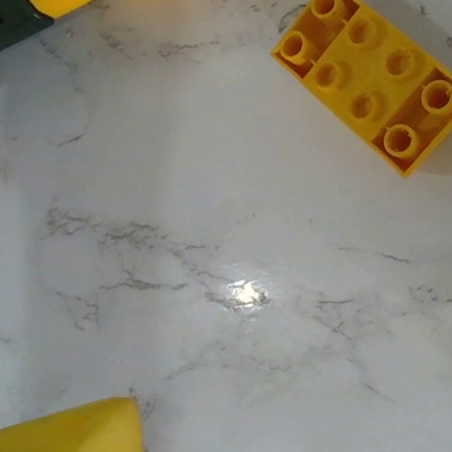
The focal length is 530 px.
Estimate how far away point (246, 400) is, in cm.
20.0
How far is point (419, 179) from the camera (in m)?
0.173
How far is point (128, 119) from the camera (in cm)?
22.7
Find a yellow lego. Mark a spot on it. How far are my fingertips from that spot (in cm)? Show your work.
Where the fingertips would meet: at (304, 428), depth ≈ 9.3 cm
Yellow lego: at (400, 100), depth ≈ 15.6 cm
Forward = object depth - fingertip depth = 15.6 - 9.3 = 6.3 cm
Right of the fingertips ≈ 2.9 cm
Down from the fingertips ≈ -7.3 cm
Total distance = √(forward² + right² + down²) = √(6.3² + 2.9² + (-7.3)²) = 10.1 cm
